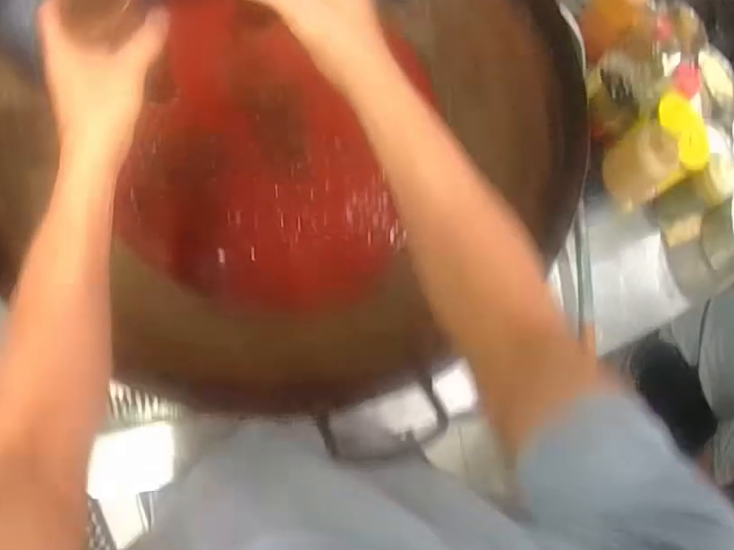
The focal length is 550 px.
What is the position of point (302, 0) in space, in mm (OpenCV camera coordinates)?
(-31, -181, 334)

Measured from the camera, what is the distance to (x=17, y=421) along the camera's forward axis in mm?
271

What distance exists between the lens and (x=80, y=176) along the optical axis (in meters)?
0.32

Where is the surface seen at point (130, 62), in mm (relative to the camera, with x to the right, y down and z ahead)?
(-153, -147, 329)

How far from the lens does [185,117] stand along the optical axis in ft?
1.88

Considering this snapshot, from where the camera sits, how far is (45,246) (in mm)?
313

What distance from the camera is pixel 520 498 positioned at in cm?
25.9

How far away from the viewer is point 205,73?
0.57 meters

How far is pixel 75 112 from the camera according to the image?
31.9cm

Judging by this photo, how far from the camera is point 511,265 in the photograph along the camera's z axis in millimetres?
359

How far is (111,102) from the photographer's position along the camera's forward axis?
324 mm
